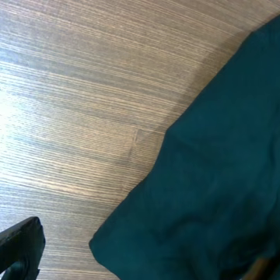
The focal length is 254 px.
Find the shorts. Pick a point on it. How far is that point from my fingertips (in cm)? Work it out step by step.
Where the fingertips would meet: at (165, 230), depth ≈ 9.5 cm
Shorts: at (269, 156), depth ≈ 37.3 cm
Forward = object depth − fingertip depth = 37.3 − 9.5 = 27.8 cm
Right of the fingertips ≈ 15.1 cm
Down from the fingertips ≈ -1.1 cm
Distance = √(forward² + right² + down²) = √(27.8² + 15.1² + (-1.1)²) = 31.7 cm
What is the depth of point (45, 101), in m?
0.298
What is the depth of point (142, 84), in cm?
33.3
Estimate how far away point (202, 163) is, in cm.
34.3
